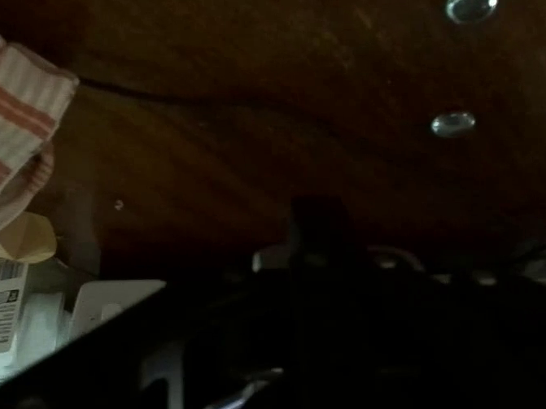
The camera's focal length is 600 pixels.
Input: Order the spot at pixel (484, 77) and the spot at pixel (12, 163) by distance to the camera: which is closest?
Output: the spot at pixel (12, 163)
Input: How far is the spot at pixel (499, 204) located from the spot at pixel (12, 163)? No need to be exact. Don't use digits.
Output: twenty-nine centimetres
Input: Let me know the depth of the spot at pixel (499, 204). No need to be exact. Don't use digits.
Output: thirty-nine centimetres
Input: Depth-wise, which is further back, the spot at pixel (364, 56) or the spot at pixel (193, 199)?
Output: the spot at pixel (193, 199)
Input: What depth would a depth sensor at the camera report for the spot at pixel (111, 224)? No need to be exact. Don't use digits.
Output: thirty-eight centimetres
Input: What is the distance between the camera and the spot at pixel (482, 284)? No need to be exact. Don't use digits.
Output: thirteen centimetres
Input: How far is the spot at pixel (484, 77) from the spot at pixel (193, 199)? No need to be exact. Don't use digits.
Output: seventeen centimetres
